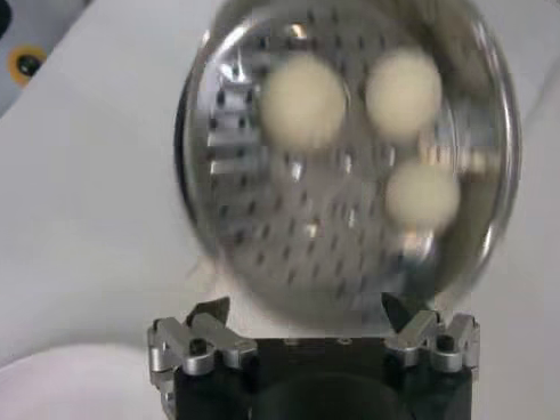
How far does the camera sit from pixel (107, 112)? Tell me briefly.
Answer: Along the camera's viewing axis, pixel (107, 112) is 42.5 cm out.
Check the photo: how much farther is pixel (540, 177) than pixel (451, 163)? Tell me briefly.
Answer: The depth of pixel (540, 177) exceeds that of pixel (451, 163) by 17.9 cm.
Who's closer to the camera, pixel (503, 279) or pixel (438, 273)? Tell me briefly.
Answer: From the camera's viewpoint, the closer of pixel (503, 279) and pixel (438, 273) is pixel (438, 273).
